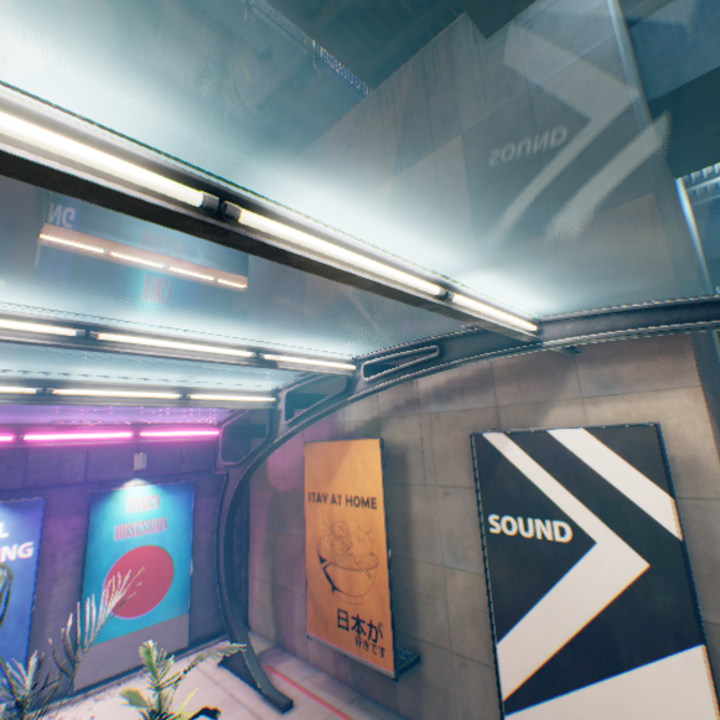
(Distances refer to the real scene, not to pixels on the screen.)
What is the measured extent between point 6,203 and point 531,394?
15.5 m

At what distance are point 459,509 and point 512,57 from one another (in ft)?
30.3

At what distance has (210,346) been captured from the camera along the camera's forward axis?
595cm

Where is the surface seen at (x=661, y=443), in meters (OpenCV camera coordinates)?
(3.83, 1.05, 5.07)

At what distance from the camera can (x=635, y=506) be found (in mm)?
5178

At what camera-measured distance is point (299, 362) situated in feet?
23.0

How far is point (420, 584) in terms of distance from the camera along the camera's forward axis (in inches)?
328

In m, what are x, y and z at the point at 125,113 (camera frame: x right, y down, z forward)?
(-7.03, -7.41, 11.71)

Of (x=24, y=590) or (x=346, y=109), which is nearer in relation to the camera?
(x=24, y=590)

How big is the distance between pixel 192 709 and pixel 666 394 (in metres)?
11.2

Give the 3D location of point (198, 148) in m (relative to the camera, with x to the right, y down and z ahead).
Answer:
(-5.46, -7.20, 13.26)

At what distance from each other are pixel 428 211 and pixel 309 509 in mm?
7675

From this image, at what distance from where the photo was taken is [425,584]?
8247 mm

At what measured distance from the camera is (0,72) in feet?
23.3

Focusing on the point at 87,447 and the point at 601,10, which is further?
the point at 87,447

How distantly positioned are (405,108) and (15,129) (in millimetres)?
10356

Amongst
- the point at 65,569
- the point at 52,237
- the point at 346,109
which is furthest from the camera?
the point at 52,237

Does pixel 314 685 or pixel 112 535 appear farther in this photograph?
pixel 112 535

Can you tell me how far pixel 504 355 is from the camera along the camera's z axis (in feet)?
19.6

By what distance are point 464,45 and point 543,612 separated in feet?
37.0

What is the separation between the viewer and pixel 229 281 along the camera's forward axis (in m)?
20.5

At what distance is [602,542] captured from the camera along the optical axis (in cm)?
539

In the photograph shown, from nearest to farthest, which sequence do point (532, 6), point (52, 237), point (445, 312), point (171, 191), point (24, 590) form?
point (171, 191), point (445, 312), point (532, 6), point (24, 590), point (52, 237)
